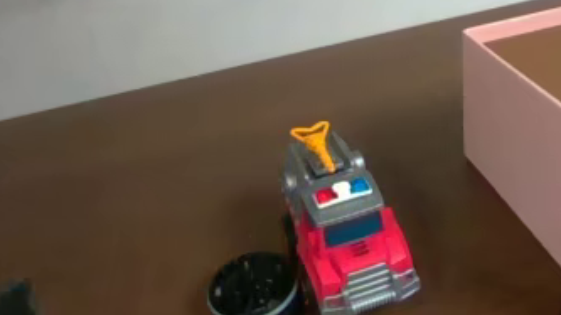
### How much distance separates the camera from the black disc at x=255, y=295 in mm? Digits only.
312

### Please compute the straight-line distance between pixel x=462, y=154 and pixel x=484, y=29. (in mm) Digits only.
104

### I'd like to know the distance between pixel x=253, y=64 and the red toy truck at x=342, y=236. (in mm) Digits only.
370

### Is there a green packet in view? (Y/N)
N

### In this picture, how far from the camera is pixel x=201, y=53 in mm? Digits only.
618

